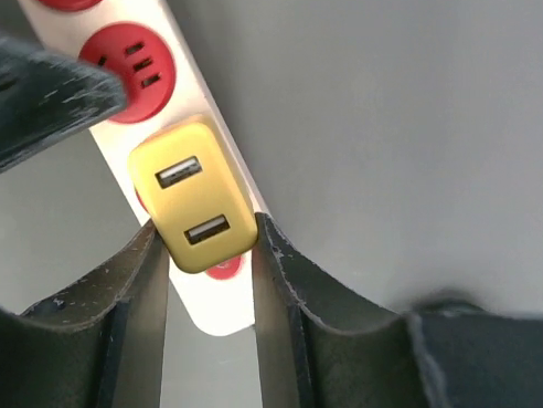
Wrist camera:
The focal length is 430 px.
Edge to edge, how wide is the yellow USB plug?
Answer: Approx. 3 cm
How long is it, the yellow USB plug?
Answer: Approx. 4 cm
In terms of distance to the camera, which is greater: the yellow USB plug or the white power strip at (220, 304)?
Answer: The white power strip
